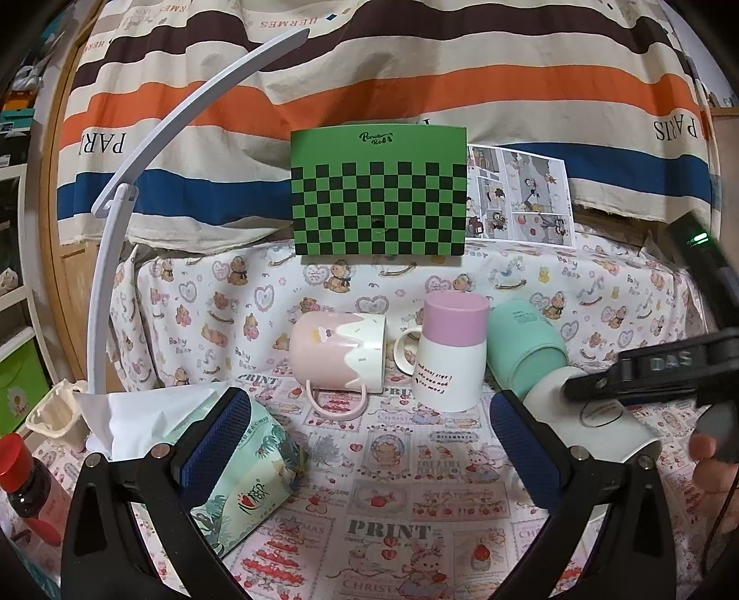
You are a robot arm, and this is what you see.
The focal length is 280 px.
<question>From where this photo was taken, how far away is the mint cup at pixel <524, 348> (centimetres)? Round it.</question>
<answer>roughly 24 cm</answer>
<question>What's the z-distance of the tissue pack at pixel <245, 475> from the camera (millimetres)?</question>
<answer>roughly 145 mm</answer>
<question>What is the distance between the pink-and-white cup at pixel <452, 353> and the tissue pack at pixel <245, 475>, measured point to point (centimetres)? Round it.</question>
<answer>roughly 20 cm</answer>
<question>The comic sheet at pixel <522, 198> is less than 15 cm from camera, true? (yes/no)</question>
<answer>no</answer>
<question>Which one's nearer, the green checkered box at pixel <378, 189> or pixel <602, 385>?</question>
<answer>pixel <602, 385></answer>
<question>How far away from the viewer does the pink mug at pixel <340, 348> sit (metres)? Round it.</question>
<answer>roughly 0.26 m</answer>
